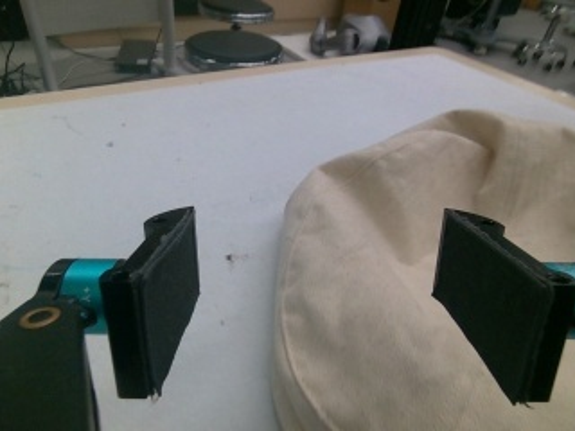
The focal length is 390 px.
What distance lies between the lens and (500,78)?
0.598 meters

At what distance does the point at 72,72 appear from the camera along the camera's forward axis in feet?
6.554

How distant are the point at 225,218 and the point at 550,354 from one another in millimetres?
202

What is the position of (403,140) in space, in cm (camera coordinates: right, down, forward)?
(6.9, -4.5, 23.5)

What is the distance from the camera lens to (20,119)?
319mm

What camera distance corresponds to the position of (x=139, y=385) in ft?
0.237

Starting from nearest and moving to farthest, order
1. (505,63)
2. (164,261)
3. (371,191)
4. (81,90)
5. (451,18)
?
(164,261) < (371,191) < (81,90) < (505,63) < (451,18)

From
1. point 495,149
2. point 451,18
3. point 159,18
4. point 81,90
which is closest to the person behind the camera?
point 495,149

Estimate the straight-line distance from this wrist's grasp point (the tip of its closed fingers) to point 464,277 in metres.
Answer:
0.041

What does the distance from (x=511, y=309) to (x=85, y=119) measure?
35.0cm

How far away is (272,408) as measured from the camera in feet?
0.533

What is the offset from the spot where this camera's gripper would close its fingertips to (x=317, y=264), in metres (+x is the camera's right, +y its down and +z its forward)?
(0.005, 0.014, 0.056)

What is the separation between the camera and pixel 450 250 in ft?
0.341

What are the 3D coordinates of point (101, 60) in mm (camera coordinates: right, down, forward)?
(-1048, -876, 2164)

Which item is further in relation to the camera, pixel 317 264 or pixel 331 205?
pixel 331 205

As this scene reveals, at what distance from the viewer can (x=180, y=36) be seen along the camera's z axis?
96.35 inches

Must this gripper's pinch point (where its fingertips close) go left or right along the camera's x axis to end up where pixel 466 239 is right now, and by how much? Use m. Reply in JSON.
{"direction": "right", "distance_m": 0.035}

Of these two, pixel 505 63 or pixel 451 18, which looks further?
pixel 451 18

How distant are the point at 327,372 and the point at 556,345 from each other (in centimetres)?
8.2

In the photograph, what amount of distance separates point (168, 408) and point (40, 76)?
6.870 ft

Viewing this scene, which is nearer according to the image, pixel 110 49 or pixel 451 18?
pixel 110 49

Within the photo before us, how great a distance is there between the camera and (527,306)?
2.89 inches

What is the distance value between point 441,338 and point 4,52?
8.496 ft

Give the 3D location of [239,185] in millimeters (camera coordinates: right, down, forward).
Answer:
(-34, -21, 281)

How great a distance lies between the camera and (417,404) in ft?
0.414

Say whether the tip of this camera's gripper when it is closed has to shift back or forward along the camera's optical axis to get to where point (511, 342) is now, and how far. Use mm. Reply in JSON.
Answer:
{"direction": "back", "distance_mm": 36}

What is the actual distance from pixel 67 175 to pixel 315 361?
0.222 m
